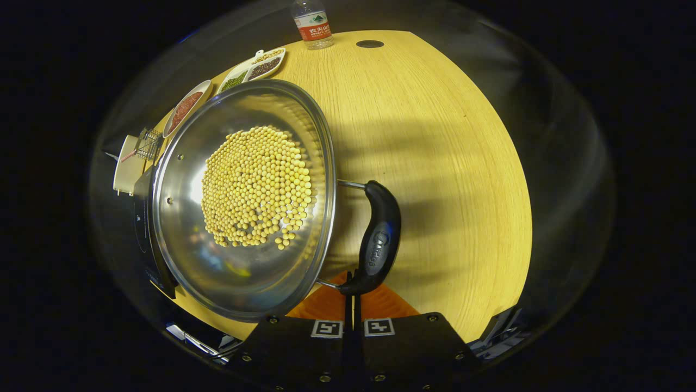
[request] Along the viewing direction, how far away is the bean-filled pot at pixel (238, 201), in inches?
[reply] 7.0 inches
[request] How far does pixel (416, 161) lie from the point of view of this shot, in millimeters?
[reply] 162 millimeters
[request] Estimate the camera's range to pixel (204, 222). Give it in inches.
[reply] 7.3 inches
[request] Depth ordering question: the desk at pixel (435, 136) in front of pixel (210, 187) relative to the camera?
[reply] Yes
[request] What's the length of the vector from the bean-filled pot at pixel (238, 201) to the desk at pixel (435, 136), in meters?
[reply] 0.238 meters
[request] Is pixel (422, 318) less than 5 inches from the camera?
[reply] Yes
